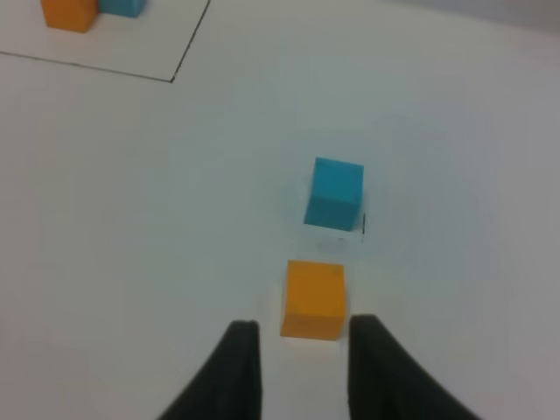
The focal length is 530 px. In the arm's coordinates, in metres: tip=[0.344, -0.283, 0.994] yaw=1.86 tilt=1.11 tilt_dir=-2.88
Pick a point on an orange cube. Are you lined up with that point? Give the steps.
Orange cube: pixel (314, 299)
Going straight down, the gripper lands: below the image
Error right in the image ≈ 0.039 m
Error up in the image ≈ 0.128 m
Image right, in the arm's axes = (cos(yaw), sin(yaw)) = (cos(1.86), sin(1.86)) = (-0.285, 0.958)
Image up, in the arm's axes = (-sin(yaw), cos(yaw)) = (-0.958, -0.285)
Move = error right * image right + error up * image up = 0.039 * (-0.285, 0.958) + 0.128 * (-0.958, -0.285) = (-0.134, 0.001) m
New position = tip + move = (0.344, -0.283) + (-0.134, 0.001) = (0.210, -0.282) m
Distance to move = sqrt((-0.134)^2 + 0.001^2) = 0.134 m
Lined up (within 0.02 m)? 0.134 >= 0.02, so no
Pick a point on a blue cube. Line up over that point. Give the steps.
Blue cube: pixel (334, 192)
Going straight down, the gripper lands: below the image
Error right in the image ≈ 0.060 m
Error up in the image ≈ 0.223 m
Image right, in the arm's axes = (cos(yaw), sin(yaw)) = (cos(1.86), sin(1.86)) = (-0.285, 0.958)
Image up, in the arm's axes = (-sin(yaw), cos(yaw)) = (-0.958, -0.285)
Move = error right * image right + error up * image up = 0.060 * (-0.285, 0.958) + 0.223 * (-0.958, -0.285) = (-0.231, -0.006) m
New position = tip + move = (0.344, -0.283) + (-0.231, -0.006) = (0.113, -0.289) m
Distance to move = sqrt((-0.231)^2 + (-0.006)^2) = 0.231 m
Lined up before moving (within 0.02 m)? 0.231 >= 0.02, so no
